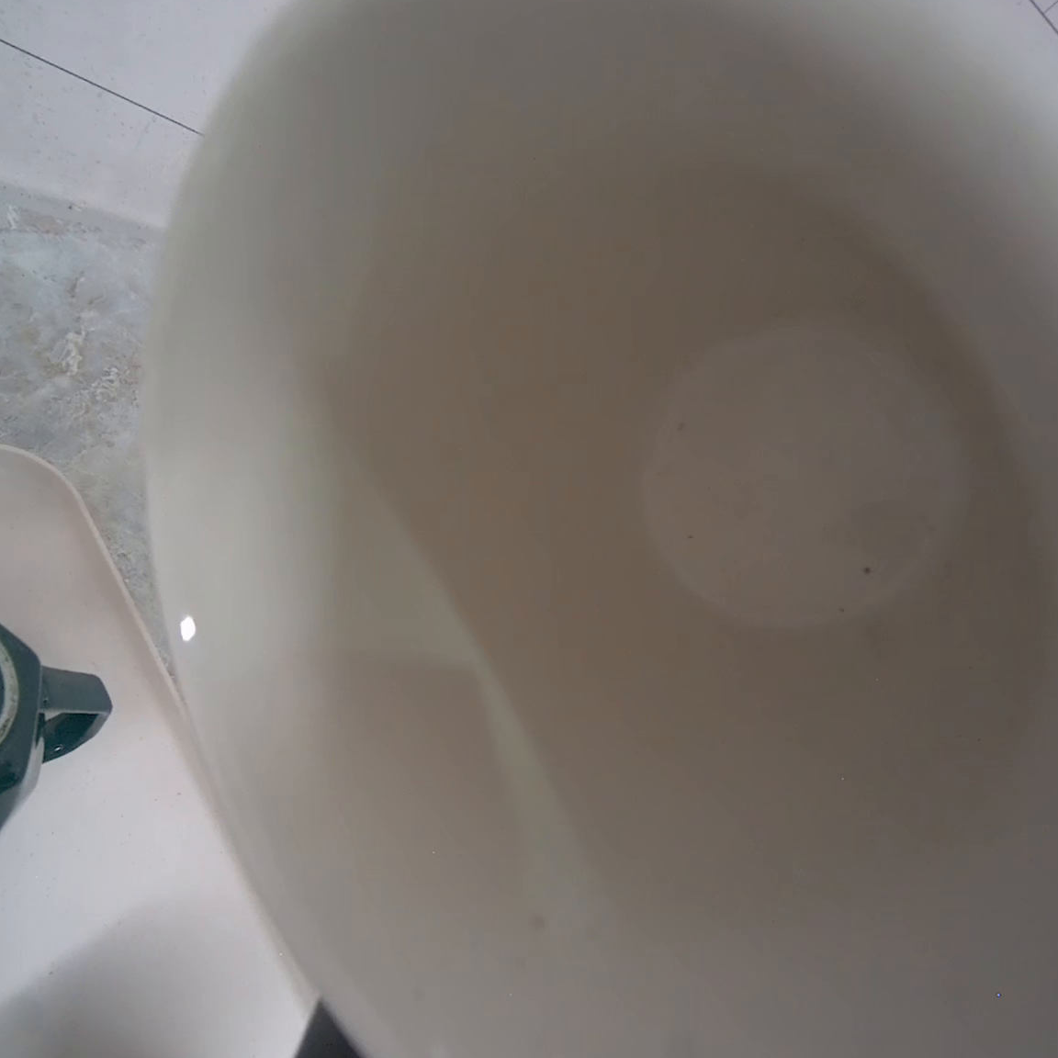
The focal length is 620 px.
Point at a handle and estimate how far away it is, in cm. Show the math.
Position in the image: (74, 697)
Opposite edges: (75, 672), (75, 748)
Apparent size = 748 − 672 = 76 px
Physical size ≈ 2.9 cm
Distance from the camera = focal length × physical size / apparent size = 620 × 2.9 / 76 = 23.7 cm
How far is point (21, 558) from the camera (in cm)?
28.6
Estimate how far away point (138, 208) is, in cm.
48.5
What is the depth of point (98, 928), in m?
0.239
